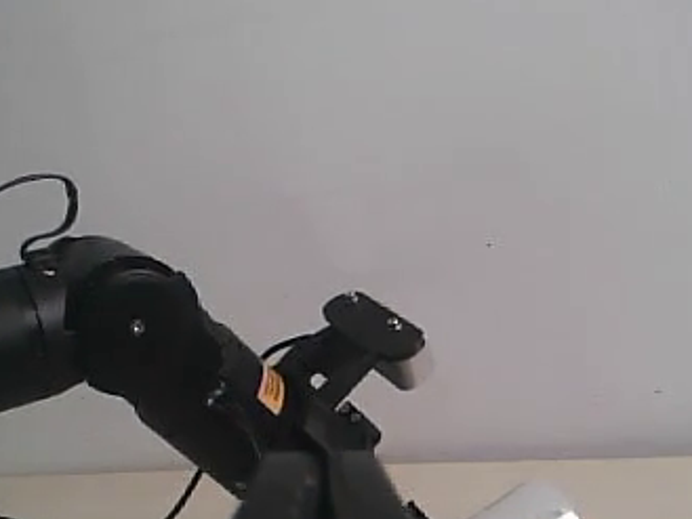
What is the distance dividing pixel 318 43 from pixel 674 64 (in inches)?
9.23

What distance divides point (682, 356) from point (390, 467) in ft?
0.791

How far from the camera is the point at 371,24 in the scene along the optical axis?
70.2cm

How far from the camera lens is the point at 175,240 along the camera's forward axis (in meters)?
0.821

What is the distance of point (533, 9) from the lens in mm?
666

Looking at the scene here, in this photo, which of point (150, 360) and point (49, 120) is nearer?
point (150, 360)

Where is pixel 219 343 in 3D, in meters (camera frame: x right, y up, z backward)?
(-0.056, -0.037, -0.458)

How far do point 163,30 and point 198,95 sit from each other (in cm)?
5.3

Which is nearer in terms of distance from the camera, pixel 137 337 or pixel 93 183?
pixel 137 337

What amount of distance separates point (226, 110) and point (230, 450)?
357 mm

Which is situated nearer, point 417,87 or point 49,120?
point 417,87

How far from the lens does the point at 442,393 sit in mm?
798

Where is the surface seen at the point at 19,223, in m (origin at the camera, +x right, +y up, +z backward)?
(-0.273, 0.030, -0.861)

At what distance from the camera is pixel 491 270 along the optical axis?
74.6 centimetres

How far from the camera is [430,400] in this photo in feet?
2.633

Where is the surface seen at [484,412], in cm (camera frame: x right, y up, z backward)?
(10.5, -11.6, -79.2)

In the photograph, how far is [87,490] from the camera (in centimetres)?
91.0

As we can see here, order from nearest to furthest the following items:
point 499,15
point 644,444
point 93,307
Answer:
point 93,307, point 499,15, point 644,444

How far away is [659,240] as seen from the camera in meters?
0.700

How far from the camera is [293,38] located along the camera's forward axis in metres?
0.724

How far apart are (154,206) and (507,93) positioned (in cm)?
29.4

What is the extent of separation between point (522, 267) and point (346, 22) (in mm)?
212

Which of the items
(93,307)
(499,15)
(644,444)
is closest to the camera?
(93,307)
